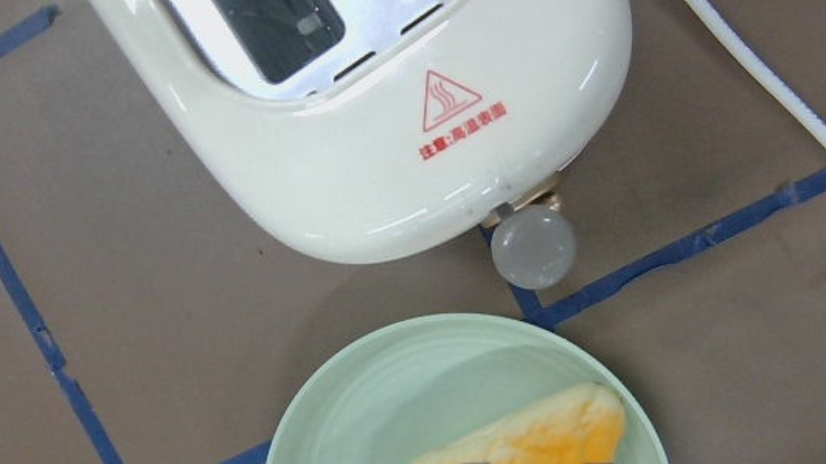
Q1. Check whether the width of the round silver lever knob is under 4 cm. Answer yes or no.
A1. Yes

